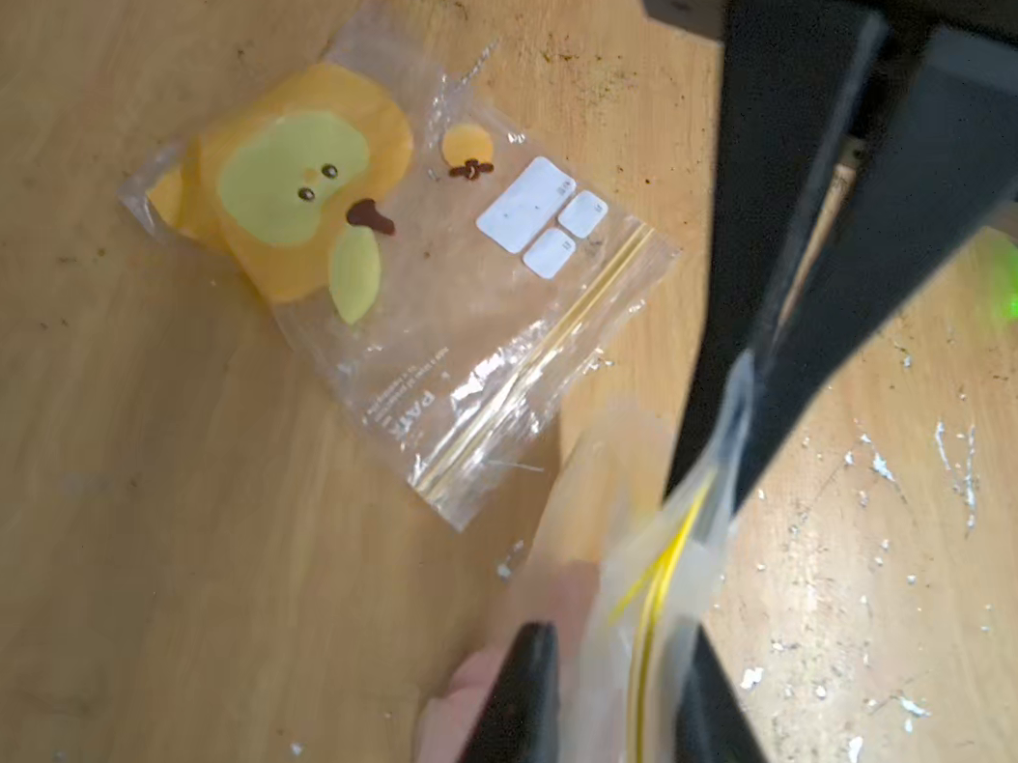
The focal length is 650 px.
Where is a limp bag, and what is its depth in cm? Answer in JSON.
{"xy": [445, 268], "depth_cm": 32.9}
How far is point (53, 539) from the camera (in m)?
0.248
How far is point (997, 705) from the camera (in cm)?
29.2
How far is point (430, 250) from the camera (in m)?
0.331
